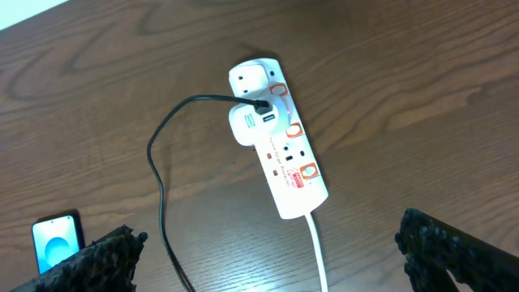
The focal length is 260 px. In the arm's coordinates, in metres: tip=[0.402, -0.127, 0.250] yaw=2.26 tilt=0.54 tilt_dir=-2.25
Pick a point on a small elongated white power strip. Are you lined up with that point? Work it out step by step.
Small elongated white power strip: pixel (268, 128)
Where the gripper would land: (280, 192)
Gap right in the picture ≈ -0.013 m
Gap up in the picture ≈ 0.074 m
Picture right, in the arm's axes = (cos(yaw), sin(yaw)) = (cos(2.26), sin(2.26)) = (-0.636, 0.772)
Picture up, in the arm's axes = (-sin(yaw), cos(yaw)) = (-0.772, -0.636)
Move = gap right × picture right + gap up × picture up = -0.013 × (-0.636, 0.772) + 0.074 × (-0.772, -0.636) = (-0.049, -0.057) m
New position = tip + move = (0.402, -0.127) + (-0.049, -0.057) = (0.353, -0.184) m
Length of the move = √((-0.049)² + (-0.057)²) = 0.075 m
Lined up (within 0.02 m)? 0.075 ≥ 0.02, so no
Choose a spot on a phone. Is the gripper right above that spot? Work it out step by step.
Phone: pixel (58, 239)
Where the gripper would land: (280, 192)
Gap right in the picture ≈ -0.325 m
Gap up in the picture ≈ -0.075 m
Picture right, in the arm's axes = (cos(yaw), sin(yaw)) = (cos(2.26), sin(2.26)) = (-0.636, 0.772)
Picture up, in the arm's axes = (-sin(yaw), cos(yaw)) = (-0.772, -0.636)
Move = gap right × picture right + gap up × picture up = -0.325 × (-0.636, 0.772) + (-0.075) × (-0.772, -0.636) = (0.265, -0.203) m
New position = tip + move = (0.402, -0.127) + (0.265, -0.203) = (0.667, -0.330) m
Length of the move = √(0.265² + (-0.203)²) = 0.334 m
Lined up (within 0.02 m)? 0.334 ≥ 0.02, so no
